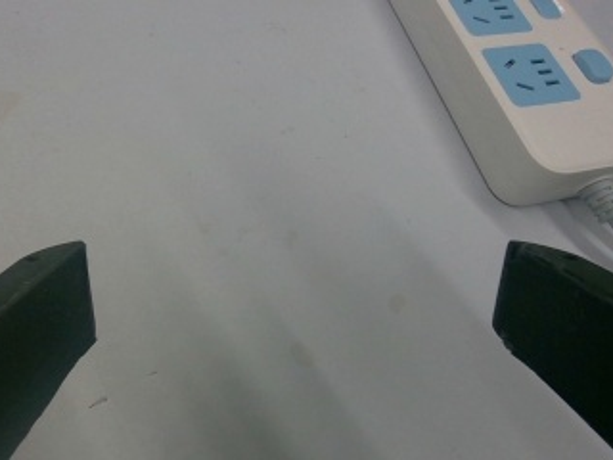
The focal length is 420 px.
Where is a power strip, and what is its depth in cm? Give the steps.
Location: (520, 87)
Opposite edges: (455, 119), (599, 43)
Size in pixels = √((599 − 455)² + (119 − 43)²) = 163 px
Physical size ≈ 7.5 cm
Depth = focal length × physical size ÷ size in pixels = 420 × 7.5 ÷ 163 = 19.3 cm
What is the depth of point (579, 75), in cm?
18.5
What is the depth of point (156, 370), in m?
0.14
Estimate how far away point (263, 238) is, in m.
0.17
